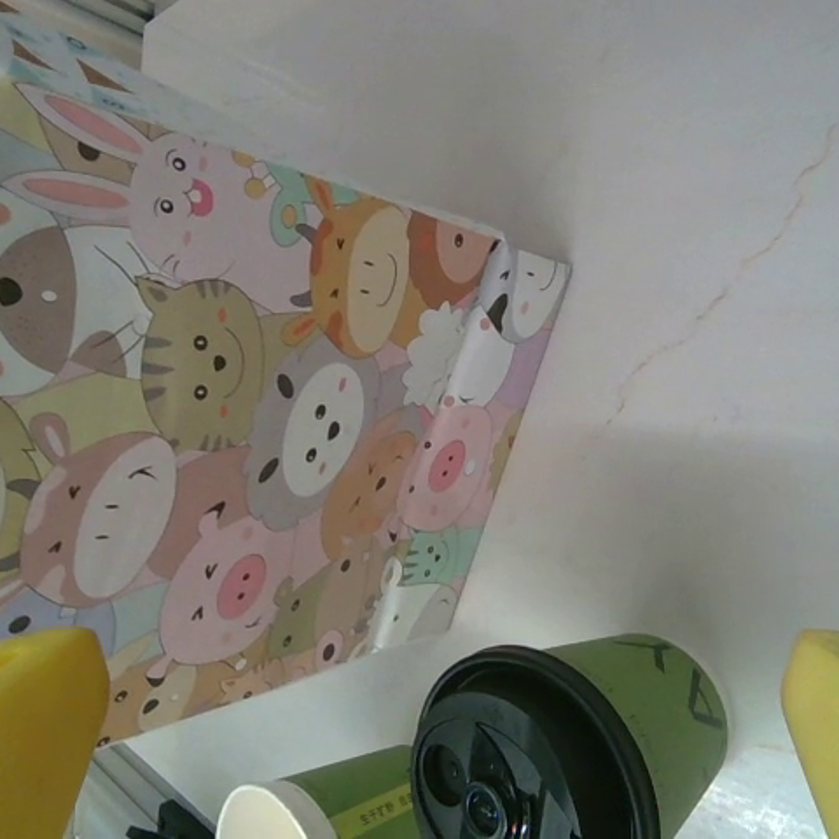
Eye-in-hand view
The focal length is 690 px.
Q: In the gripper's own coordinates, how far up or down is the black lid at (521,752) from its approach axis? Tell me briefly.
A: It's 10.8 cm down.
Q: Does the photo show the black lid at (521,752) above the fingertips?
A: No.
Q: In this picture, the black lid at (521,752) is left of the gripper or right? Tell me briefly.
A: The black lid at (521,752)? right.
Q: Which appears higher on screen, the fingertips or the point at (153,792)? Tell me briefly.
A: In the image, the fingertips appear higher than the point at (153,792).
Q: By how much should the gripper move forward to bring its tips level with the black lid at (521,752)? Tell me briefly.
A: About 6.9 cm.
